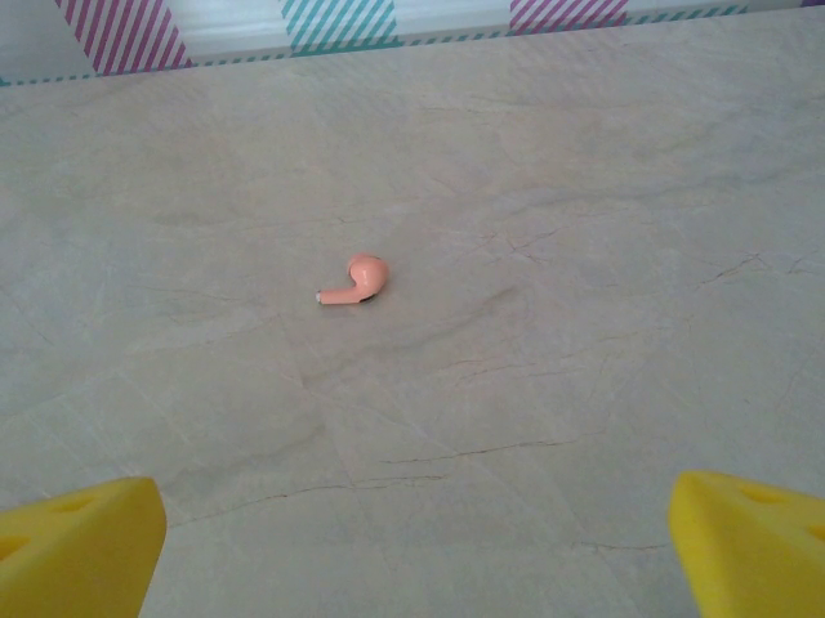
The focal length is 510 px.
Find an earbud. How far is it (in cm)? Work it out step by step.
Location: (368, 269)
Edge pixels: (336, 304), (379, 260)
Size in the image = sqrt((379 - 336)^2 + (304 - 260)^2) = 62 px
Physical size: about 2.6 cm
Distance = focal length * physical size / size in the image = 510 * 2.6 / 62 = 21.4 cm
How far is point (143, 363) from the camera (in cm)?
21.0
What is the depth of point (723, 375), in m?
0.177
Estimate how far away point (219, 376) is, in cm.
20.1
